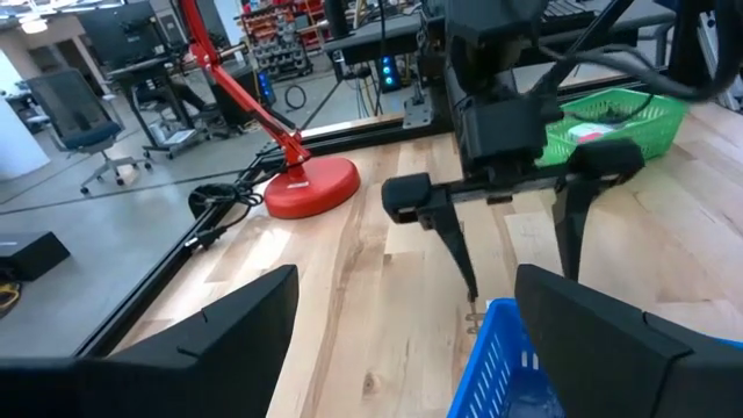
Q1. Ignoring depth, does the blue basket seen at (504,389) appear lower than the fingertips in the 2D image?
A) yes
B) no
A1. A

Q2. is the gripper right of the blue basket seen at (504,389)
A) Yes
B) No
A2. B

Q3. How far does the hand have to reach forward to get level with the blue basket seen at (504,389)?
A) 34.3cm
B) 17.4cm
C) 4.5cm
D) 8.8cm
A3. D

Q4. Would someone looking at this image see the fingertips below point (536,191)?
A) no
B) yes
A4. B

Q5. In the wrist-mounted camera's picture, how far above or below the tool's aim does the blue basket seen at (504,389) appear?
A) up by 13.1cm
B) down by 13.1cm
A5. B

